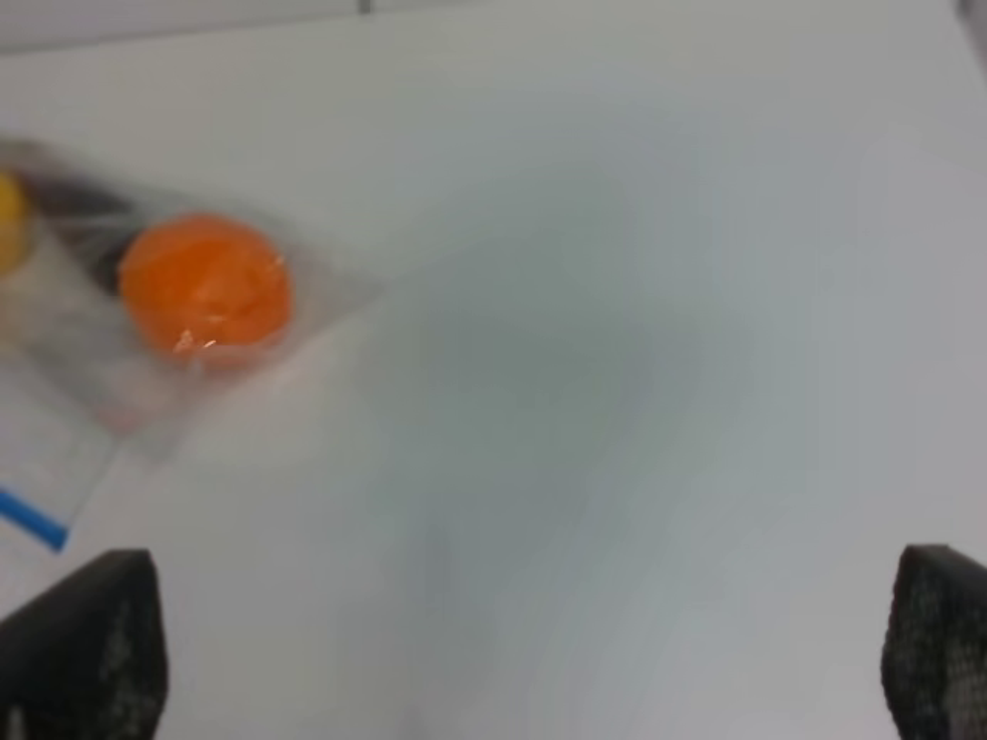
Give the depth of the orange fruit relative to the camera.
~0.430 m
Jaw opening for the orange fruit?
~0.075 m
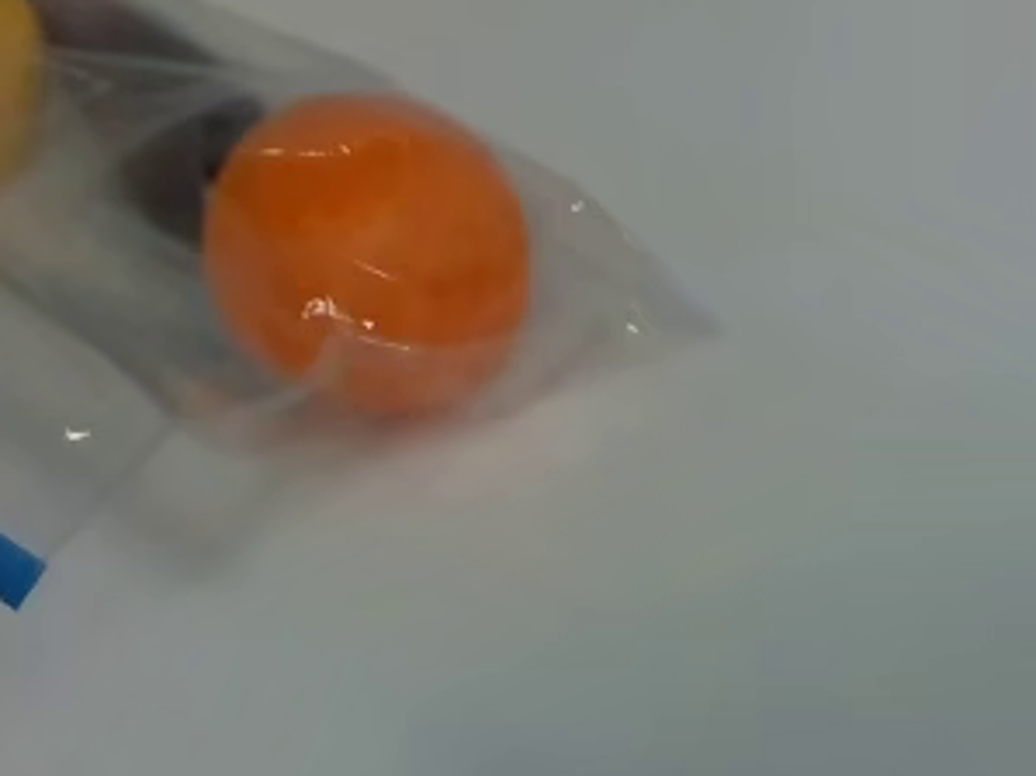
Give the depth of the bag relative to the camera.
~0.563 m
